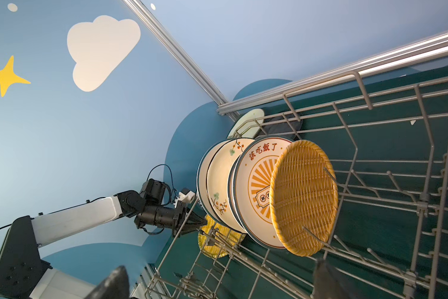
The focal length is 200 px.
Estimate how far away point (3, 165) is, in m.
0.58
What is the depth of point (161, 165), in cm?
82.7
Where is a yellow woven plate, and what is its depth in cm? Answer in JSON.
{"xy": [303, 188], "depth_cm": 34.8}
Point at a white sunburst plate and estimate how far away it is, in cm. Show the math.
Position in the image: (249, 180)
Edge pixels: (254, 239), (261, 138)
Span in the image = √((261 - 254)² + (239 - 138)²) = 101 px
True span ≈ 17.2 cm
Depth = focal length × true span / span in the image = 200 × 17.2 / 101 = 34.1 cm
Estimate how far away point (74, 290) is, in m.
0.37
